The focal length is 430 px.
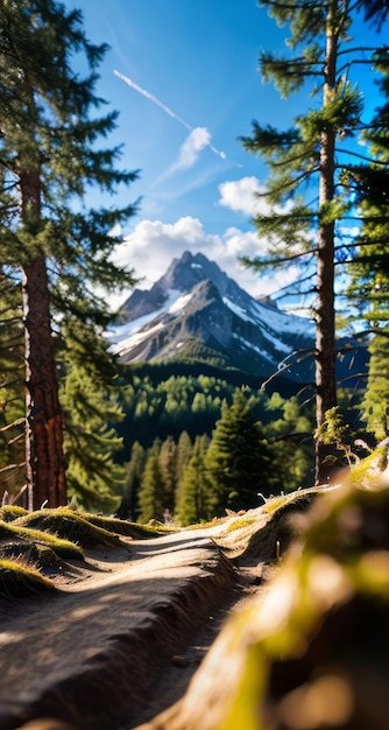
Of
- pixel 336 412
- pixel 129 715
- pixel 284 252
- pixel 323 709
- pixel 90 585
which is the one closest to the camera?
pixel 323 709

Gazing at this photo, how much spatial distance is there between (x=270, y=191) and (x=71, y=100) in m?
6.35

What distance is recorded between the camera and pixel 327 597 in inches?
30.7

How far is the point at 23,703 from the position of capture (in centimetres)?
151

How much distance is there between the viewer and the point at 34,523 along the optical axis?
6656mm

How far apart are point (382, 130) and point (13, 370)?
13654mm

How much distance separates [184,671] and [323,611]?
199cm

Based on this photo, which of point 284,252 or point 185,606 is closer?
point 185,606

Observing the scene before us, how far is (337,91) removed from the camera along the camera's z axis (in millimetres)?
11305

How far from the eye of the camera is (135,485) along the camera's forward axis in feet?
260

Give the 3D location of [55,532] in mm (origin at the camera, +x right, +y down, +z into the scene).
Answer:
(-2151, 2583, 6652)

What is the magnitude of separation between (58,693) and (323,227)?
11527 millimetres

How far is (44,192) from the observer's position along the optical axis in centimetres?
1178

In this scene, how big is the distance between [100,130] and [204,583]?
12202mm

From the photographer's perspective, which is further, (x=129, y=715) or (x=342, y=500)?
(x=129, y=715)

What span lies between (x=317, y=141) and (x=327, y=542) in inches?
554

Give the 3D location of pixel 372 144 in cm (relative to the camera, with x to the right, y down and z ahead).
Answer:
(515, -639, 1247)

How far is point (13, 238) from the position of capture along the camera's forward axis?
9.63 m

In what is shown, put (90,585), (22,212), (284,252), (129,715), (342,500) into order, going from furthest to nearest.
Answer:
(284,252) → (22,212) → (90,585) → (129,715) → (342,500)

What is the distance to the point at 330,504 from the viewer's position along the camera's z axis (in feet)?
2.95

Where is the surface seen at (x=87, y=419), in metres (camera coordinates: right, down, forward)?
(-3.83, 1.95, 15.48)

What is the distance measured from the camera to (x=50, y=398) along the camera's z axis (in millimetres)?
10414

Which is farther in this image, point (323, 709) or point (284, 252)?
point (284, 252)
